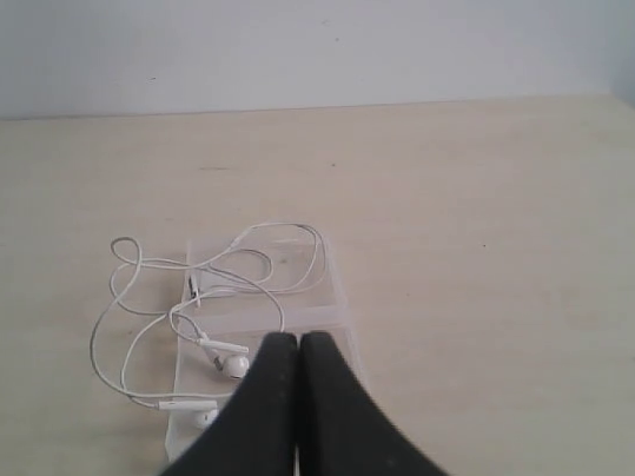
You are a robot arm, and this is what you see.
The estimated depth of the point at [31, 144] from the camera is 60.5 cm.
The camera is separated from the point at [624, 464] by 31.9 cm.
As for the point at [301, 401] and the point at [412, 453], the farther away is the point at [301, 401].
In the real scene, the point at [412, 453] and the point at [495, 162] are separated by 54.4 cm, point to point.
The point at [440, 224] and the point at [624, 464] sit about 22.7 cm from each other.
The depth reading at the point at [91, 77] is 63.6 cm.
